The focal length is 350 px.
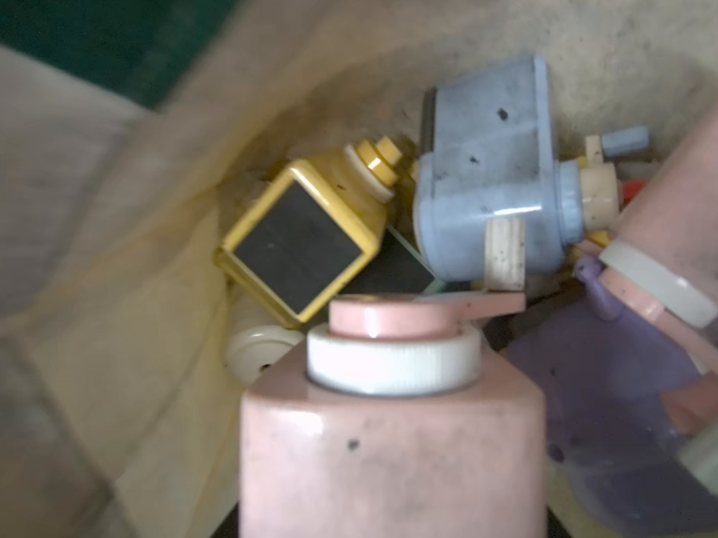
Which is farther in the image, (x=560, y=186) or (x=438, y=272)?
(x=438, y=272)

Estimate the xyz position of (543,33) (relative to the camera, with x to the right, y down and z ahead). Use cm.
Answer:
(7.1, -8.3, 13.1)

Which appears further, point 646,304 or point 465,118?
point 465,118

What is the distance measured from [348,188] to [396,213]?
0.034 m

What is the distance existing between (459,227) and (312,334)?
0.301 ft

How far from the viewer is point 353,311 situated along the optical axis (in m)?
0.063

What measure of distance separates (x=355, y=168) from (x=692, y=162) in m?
0.118

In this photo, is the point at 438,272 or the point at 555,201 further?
the point at 438,272

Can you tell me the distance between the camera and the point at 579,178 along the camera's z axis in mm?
121

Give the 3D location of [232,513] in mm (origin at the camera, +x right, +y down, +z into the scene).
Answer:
(-25, 46, 73)

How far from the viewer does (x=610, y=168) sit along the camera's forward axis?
4.60 inches

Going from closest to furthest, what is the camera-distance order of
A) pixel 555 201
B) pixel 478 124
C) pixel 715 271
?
pixel 715 271 < pixel 555 201 < pixel 478 124

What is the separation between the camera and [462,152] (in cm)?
14.3

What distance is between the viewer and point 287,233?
144mm

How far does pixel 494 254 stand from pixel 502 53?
0.082 m

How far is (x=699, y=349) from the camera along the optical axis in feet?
0.264

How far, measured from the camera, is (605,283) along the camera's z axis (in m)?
0.098

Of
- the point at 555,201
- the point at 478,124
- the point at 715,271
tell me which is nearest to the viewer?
the point at 715,271

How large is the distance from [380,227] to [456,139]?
0.047 metres

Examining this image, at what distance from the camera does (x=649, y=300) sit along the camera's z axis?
8.8 cm

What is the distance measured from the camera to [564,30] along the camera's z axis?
12.8cm

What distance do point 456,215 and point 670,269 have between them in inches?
2.76

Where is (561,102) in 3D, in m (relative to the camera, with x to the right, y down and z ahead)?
(0.085, -0.065, 0.142)
